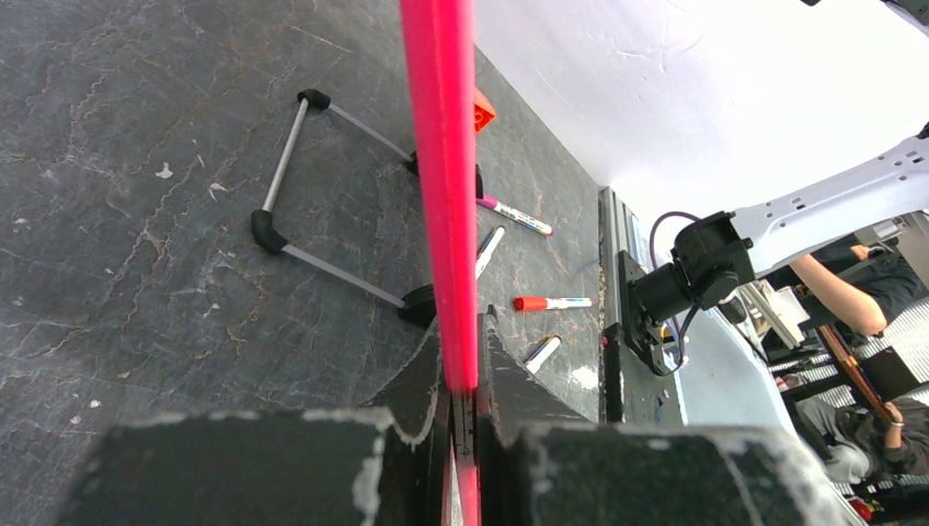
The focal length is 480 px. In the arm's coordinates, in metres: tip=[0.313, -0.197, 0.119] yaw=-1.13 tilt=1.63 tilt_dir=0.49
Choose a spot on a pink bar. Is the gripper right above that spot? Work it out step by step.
Pink bar: pixel (446, 63)
Spot straight below the gripper: (300, 441)
Gap right in the image: about -0.066 m (as if seen from straight overhead; perspective puts the point's pixel right of the landing spot)
Gap up in the image: about -0.039 m (as if seen from straight overhead; perspective puts the point's pixel above the landing spot)
Image right, in the arm's axes = (cos(yaw), sin(yaw)) = (cos(-1.13), sin(-1.13)) = (0.427, -0.904)
Image up, in the arm's axes = (-sin(yaw), cos(yaw)) = (0.904, 0.427)
Move = gap right * image right + gap up * image up = -0.066 * (0.427, -0.904) + (-0.039) * (0.904, 0.427) = (-0.063, 0.043) m
New position = tip + move = (0.313, -0.197) + (-0.063, 0.043) = (0.250, -0.154) m
Length of the move = sqrt((-0.063)^2 + 0.043^2) = 0.076 m
Lined up (within 0.02 m)? 0.076 >= 0.02, so no
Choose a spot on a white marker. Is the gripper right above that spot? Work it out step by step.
White marker: pixel (492, 241)
Spot straight below the gripper: (300, 441)
Gap right in the image: about 0.127 m
Gap up in the image: about 0.217 m
Image right, in the arm's axes = (cos(yaw), sin(yaw)) = (cos(-1.13), sin(-1.13)) = (0.427, -0.904)
Image up, in the arm's axes = (-sin(yaw), cos(yaw)) = (0.904, 0.427)
Move = gap right * image right + gap up * image up = 0.127 * (0.427, -0.904) + 0.217 * (0.904, 0.427) = (0.250, -0.022) m
New position = tip + move = (0.313, -0.197) + (0.250, -0.022) = (0.563, -0.219) m
Length of the move = sqrt(0.250^2 + (-0.022)^2) = 0.251 m
Lined up (within 0.02 m)? 0.251 >= 0.02, so no
